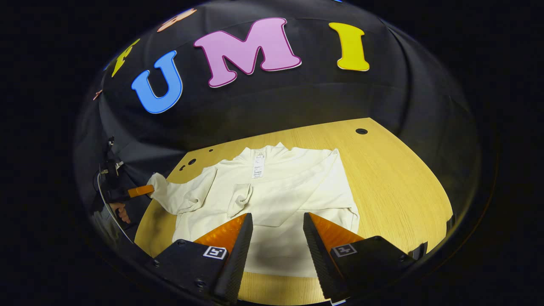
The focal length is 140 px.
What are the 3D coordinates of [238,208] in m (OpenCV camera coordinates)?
(-0.082, 0.145, 0.305)

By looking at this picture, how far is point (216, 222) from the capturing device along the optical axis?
0.29m

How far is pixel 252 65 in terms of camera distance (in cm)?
38.9

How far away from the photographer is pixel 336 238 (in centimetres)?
8.4

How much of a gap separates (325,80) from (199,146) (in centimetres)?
76.4

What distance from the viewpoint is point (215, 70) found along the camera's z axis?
0.38 m

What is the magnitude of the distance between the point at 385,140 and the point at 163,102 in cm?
96.8

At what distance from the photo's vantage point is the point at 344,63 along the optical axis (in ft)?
1.25

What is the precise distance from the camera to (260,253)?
8.48 inches

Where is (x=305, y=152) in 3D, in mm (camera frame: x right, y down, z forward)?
(115, -17, 459)

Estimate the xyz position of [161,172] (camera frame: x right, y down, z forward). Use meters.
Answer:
(-0.761, 0.121, 0.697)

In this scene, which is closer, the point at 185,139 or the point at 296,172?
the point at 296,172

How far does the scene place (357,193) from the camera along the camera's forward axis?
0.911ft

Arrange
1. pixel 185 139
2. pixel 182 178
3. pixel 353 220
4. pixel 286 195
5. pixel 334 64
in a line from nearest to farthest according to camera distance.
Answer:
pixel 353 220, pixel 286 195, pixel 334 64, pixel 182 178, pixel 185 139

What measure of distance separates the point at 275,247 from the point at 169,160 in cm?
87.7

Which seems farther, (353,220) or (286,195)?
(286,195)

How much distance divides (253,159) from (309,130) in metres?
0.30

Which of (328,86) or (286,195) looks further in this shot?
(328,86)

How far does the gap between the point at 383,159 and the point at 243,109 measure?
57.9 centimetres

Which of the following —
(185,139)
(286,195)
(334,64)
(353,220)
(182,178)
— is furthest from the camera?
(185,139)

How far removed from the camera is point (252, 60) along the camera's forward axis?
37.5 cm

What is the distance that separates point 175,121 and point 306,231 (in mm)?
728

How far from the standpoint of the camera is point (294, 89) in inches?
19.29
